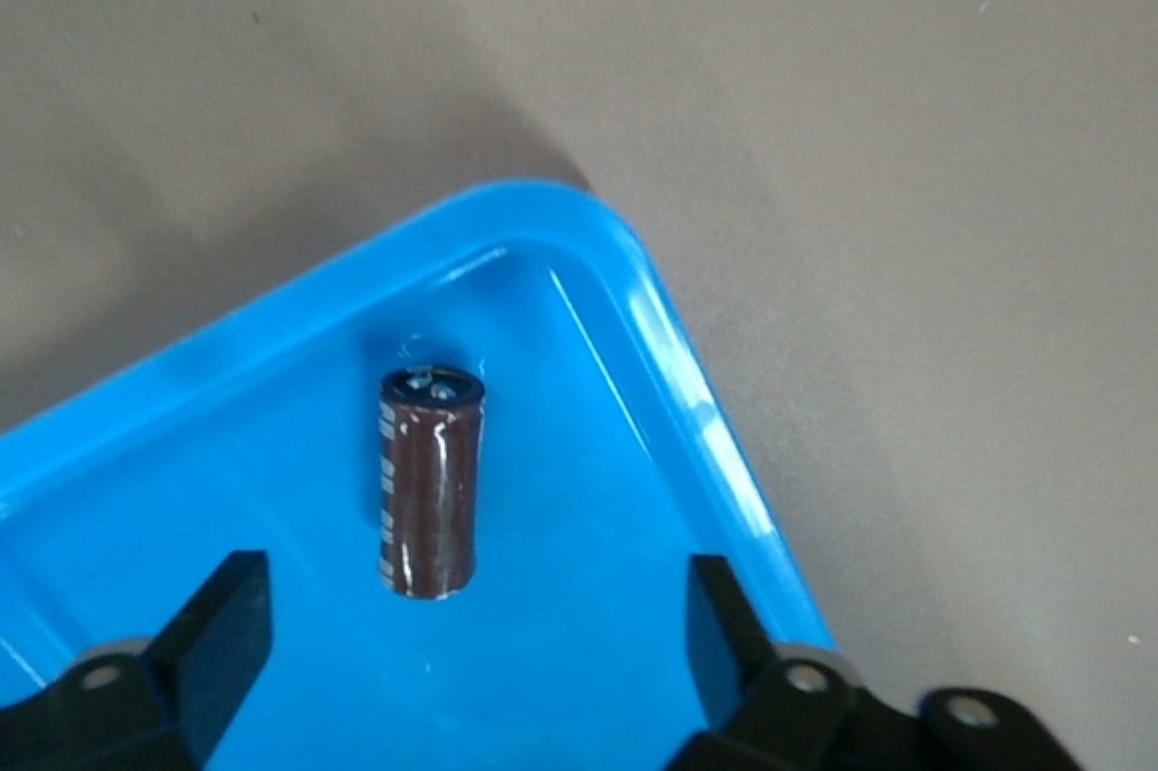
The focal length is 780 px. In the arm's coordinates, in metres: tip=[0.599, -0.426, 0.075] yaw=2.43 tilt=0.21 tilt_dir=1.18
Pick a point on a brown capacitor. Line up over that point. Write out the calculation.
Brown capacitor: pixel (427, 483)
Going straight down, the gripper lands at: (475, 478)
Gap right in the image: about -0.013 m
Gap up in the image: about 0.001 m
Image right, in the arm's axes = (cos(yaw), sin(yaw)) = (cos(2.43), sin(2.43)) = (-0.757, 0.653)
Image up, in the arm's axes = (-sin(yaw), cos(yaw)) = (-0.653, -0.757)
Move = gap right * image right + gap up * image up = -0.013 * (-0.757, 0.653) + 0.001 * (-0.653, -0.757) = (0.009, -0.009) m
New position = tip + move = (0.599, -0.426) + (0.009, -0.009) = (0.608, -0.435) m
Distance to move = sqrt(0.009^2 + (-0.009)^2) = 0.013 m
Lined up already (within 0.02 m)? 0.013 < 0.02, so yes
